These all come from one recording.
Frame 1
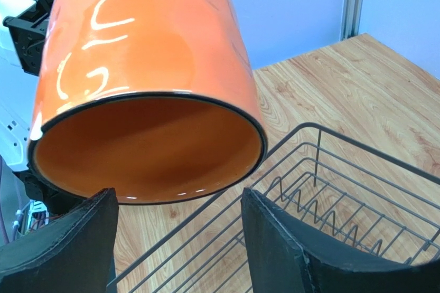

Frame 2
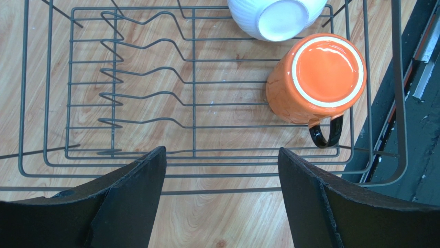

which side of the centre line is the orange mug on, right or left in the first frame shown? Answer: left
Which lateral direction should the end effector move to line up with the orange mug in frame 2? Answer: right
